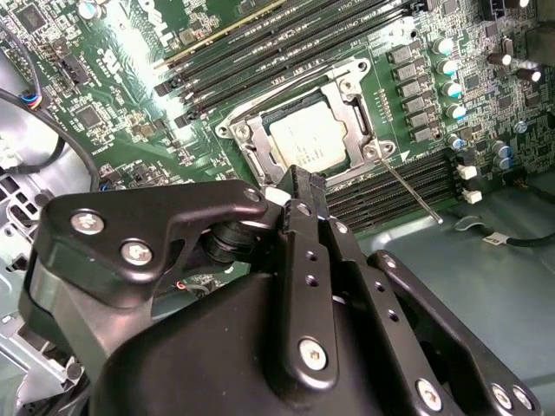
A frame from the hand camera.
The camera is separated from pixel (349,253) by 0.113 metres.
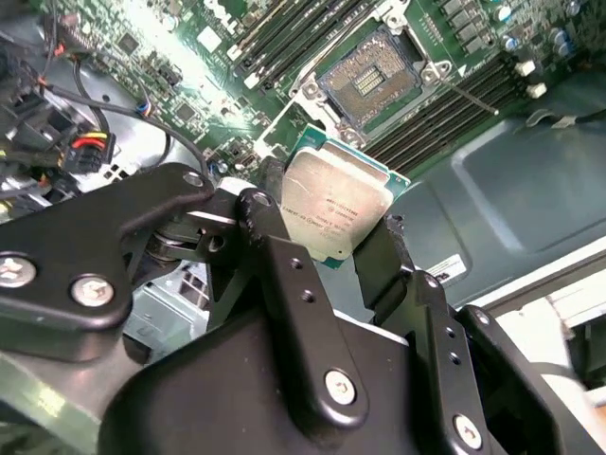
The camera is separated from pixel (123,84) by 0.278 metres.
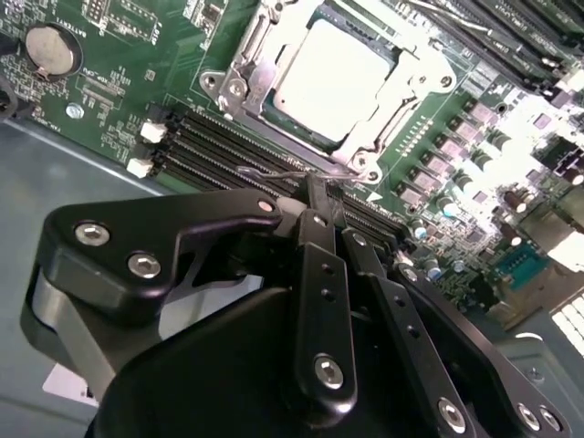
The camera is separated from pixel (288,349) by 0.068 metres.
